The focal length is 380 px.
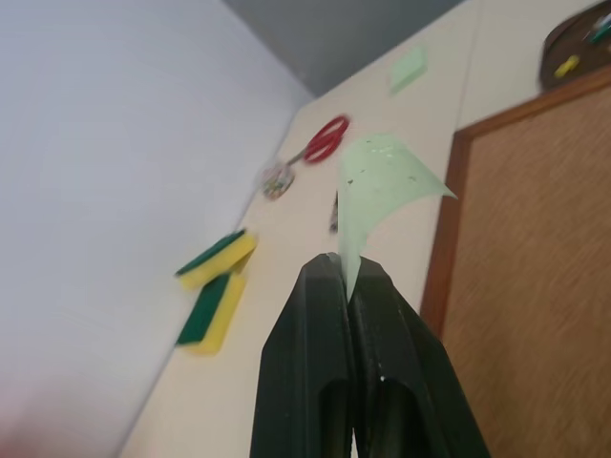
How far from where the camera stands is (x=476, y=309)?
21.7cm

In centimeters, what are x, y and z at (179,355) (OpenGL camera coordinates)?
(-17.1, -16.9, -50.7)

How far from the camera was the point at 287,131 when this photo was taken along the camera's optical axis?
760mm

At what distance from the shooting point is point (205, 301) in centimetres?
48.0

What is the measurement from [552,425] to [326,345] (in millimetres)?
154

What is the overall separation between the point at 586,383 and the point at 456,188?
6.40 inches

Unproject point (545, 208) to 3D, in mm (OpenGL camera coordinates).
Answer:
(143, 13, -223)

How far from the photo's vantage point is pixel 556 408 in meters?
0.161

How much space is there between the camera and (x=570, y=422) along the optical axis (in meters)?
0.155

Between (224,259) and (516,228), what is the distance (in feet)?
1.205

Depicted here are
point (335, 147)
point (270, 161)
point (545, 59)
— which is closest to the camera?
point (545, 59)

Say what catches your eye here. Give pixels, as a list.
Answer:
- green note (382, 182)

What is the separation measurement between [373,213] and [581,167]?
203 millimetres

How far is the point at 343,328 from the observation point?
66mm

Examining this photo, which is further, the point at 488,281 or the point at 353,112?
the point at 353,112

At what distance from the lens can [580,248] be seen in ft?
0.636

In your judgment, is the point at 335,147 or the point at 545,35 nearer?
the point at 545,35

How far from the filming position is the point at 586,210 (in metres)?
0.203
